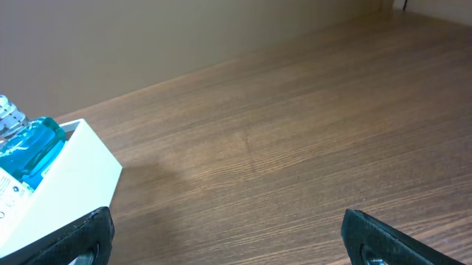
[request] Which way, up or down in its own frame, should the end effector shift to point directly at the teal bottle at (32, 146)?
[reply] down
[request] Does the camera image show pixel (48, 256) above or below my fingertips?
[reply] below
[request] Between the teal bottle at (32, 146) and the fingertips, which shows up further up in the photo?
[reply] the teal bottle at (32, 146)
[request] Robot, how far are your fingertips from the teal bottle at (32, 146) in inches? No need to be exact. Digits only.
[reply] 10
